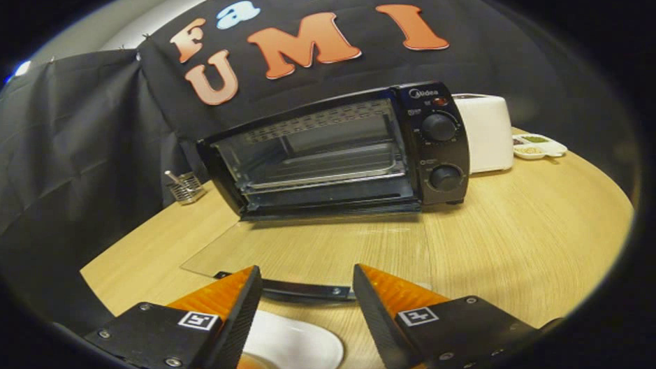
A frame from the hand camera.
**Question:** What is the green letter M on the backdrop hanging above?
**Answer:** The letter M is orange-red, not green, and it hangs above the toaster oven.

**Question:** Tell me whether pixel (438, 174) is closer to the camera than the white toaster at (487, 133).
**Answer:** yep

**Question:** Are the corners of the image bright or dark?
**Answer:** Dark, almost black

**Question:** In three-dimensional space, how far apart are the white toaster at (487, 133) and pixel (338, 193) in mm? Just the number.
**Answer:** 266

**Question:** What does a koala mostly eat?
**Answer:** Eucalyptus leaves

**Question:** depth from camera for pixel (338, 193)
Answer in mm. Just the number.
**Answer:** 317

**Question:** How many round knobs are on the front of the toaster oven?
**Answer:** Two knobs

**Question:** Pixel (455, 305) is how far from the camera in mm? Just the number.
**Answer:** 71

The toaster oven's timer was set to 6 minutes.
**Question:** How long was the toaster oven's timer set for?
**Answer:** It was set for 6 minutes.

